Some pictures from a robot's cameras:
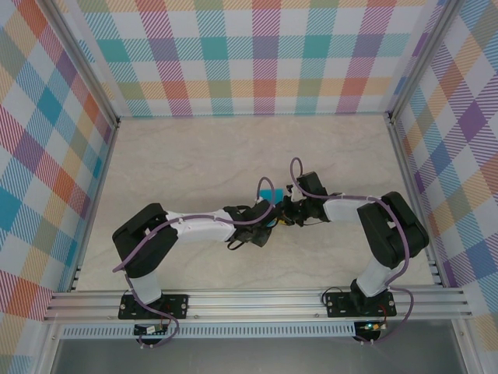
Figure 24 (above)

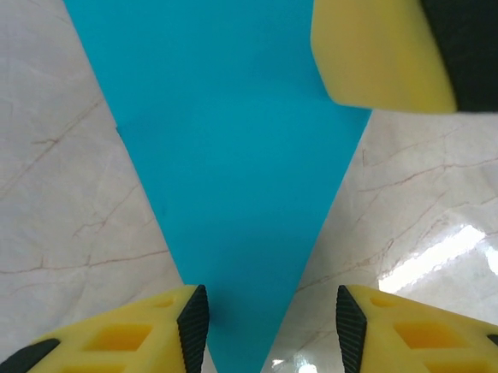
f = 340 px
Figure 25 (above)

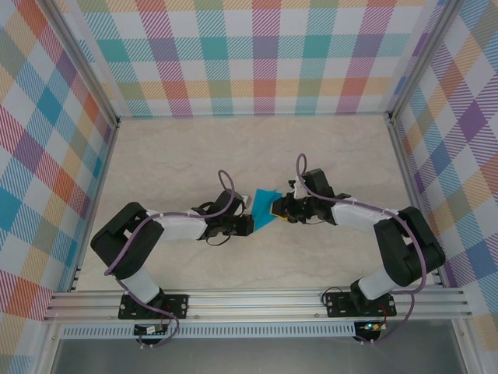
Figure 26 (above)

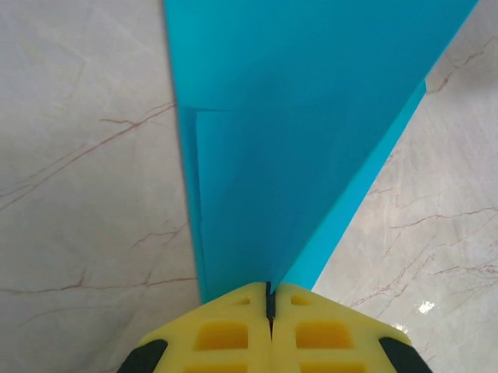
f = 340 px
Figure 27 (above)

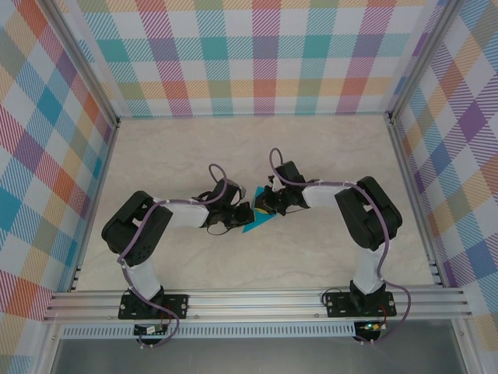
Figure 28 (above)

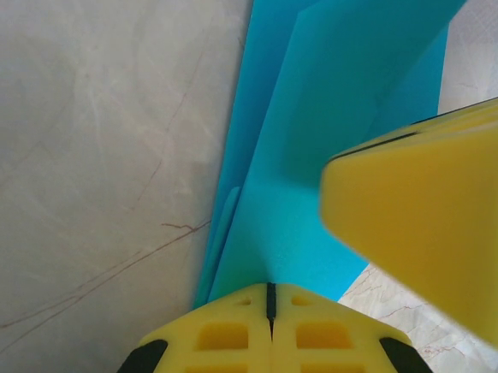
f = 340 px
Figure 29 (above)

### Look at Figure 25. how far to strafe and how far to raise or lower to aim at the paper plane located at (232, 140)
To center the paper plane located at (232, 140) on the tool axis, the gripper moves 0.5 inches to the left and 1.4 inches up.

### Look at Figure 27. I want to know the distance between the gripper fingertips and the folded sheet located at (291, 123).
The separation between the fingertips and the folded sheet located at (291, 123) measures 2.1 inches.

